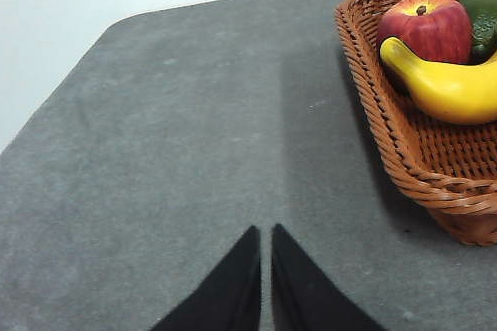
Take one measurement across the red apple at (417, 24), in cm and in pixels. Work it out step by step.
True size ≈ 6.5 cm
Endpoints: (381, 19), (471, 32)
Size in pixels = √((471 − 381)² + (32 − 19)²) = 91 px
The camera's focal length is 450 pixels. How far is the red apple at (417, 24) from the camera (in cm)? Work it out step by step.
Depth = focal length × true size / size in pixels = 450 × 6.5 / 91 = 32.1 cm
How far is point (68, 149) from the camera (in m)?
0.413
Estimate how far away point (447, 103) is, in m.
0.290
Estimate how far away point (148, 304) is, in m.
0.255
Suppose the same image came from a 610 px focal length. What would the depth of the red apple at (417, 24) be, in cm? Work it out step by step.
Depth = focal length × true size / size in pixels = 610 × 6.5 / 91 = 43.6 cm
